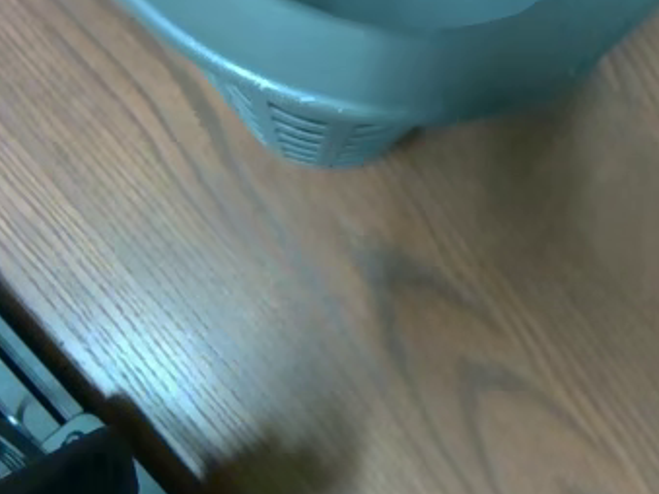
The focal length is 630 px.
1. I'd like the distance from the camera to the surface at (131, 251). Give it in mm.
It's about 394 mm away.
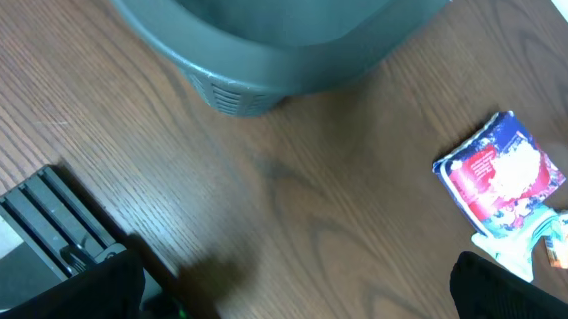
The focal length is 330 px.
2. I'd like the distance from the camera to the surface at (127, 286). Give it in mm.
It's about 93 mm away.
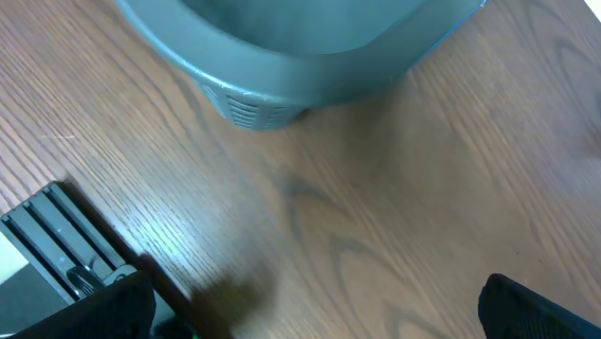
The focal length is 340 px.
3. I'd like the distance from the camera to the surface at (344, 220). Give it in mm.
It's about 409 mm away.
